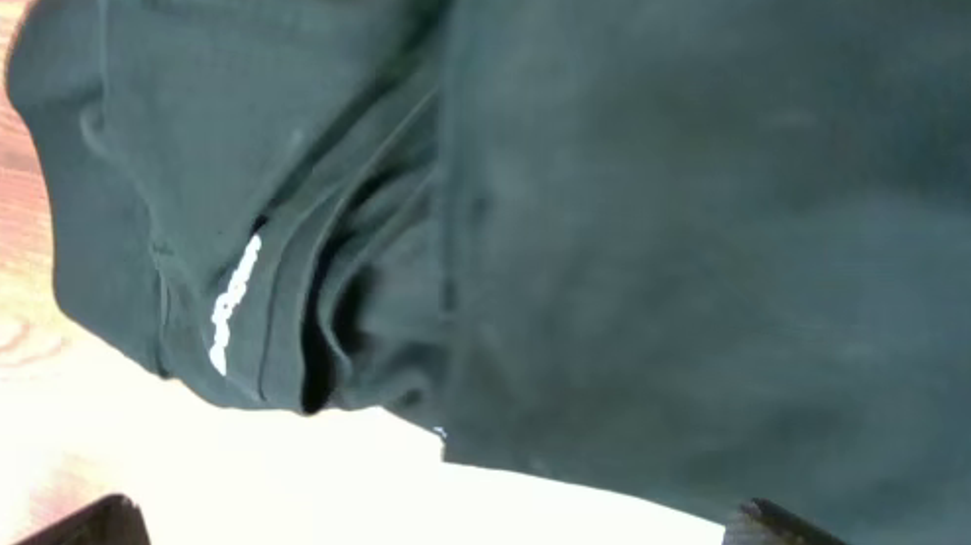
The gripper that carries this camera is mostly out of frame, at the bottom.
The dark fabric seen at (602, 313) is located 9 cm from the end effector's fingertips.
